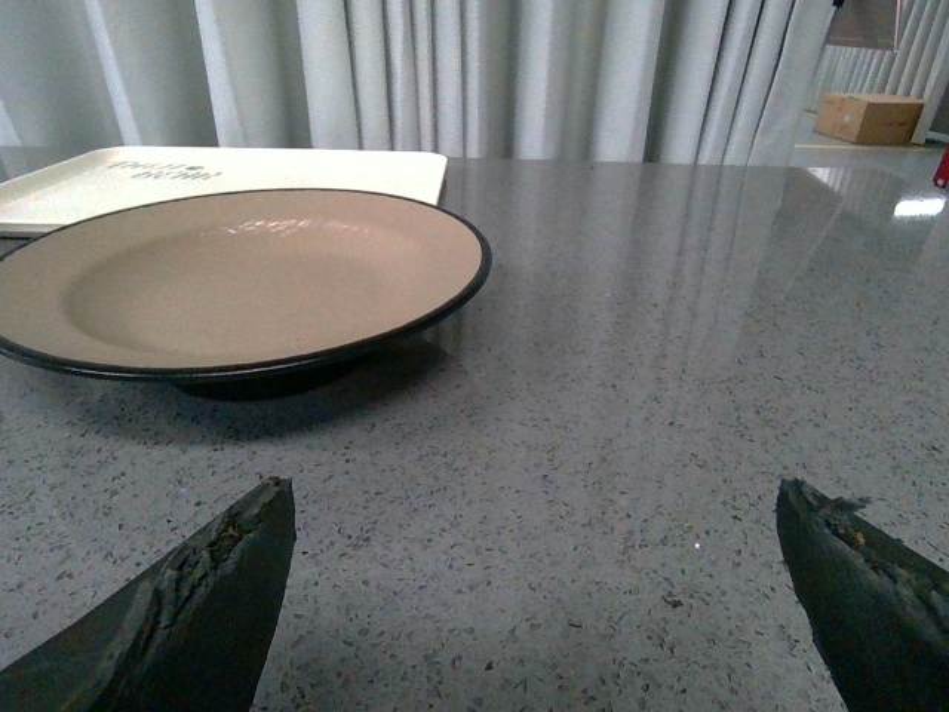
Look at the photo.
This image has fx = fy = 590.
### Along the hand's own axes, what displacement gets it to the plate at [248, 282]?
0.128 m left, then 0.048 m down, then 0.213 m forward

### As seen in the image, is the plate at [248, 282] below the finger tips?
no

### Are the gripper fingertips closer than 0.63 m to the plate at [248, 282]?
yes

